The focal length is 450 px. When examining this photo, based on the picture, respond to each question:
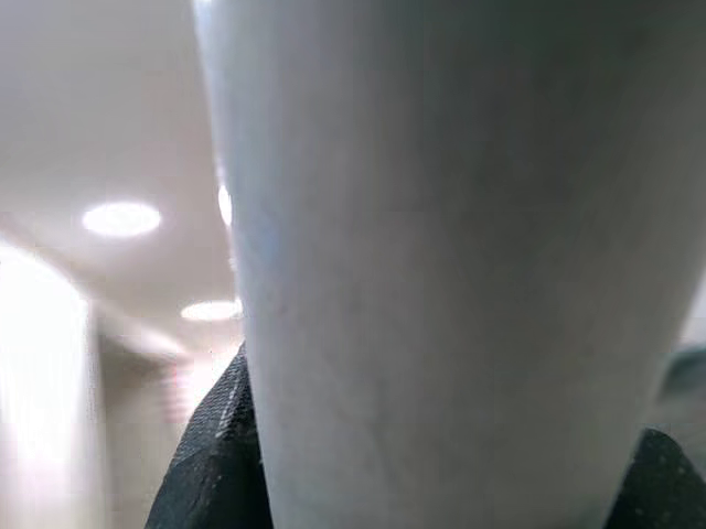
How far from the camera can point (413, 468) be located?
57 mm

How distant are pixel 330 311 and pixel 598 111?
0.03m

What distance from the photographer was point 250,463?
0.06m

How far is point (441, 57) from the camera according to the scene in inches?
1.59

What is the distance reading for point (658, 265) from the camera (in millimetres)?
49

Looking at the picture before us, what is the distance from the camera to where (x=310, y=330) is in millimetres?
54

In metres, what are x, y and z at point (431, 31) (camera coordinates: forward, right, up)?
(0.040, 0.007, 0.021)

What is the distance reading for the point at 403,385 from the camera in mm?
52

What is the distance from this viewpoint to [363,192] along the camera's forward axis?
45 millimetres

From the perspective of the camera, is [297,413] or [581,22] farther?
[297,413]

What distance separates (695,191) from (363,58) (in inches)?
1.47

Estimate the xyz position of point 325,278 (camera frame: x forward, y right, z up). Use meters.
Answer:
(0.051, -0.003, -0.002)

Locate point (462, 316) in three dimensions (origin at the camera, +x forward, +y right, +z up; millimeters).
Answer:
(48, 12, -6)

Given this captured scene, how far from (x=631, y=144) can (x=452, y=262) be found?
0.066 feet

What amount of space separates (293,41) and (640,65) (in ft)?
0.11

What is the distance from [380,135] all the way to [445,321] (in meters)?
0.02

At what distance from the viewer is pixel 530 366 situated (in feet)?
0.17

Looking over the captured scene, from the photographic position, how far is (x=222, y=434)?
2.44 inches
